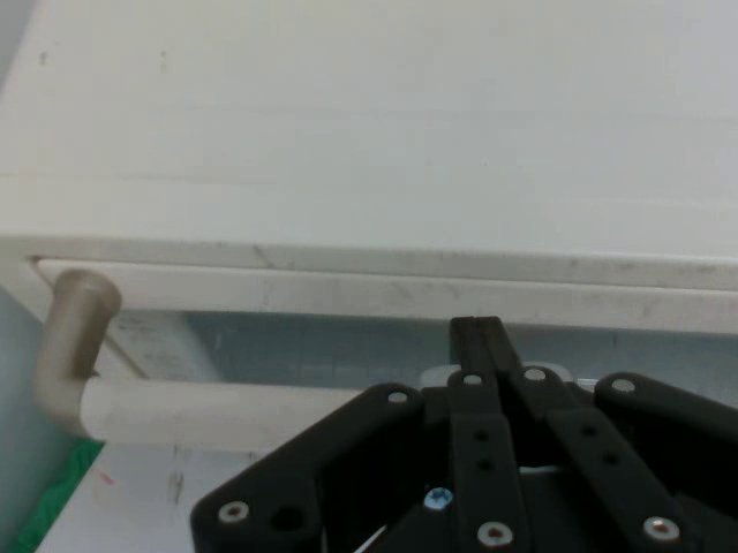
How far is the handle bar at column 197, row 413 from me, looking through this camera? If it isn't there, say "absent".

21.4 cm or so.

I want to know how far pixel column 266, row 442 is from pixel column 331, row 149.

roughly 9.8 cm

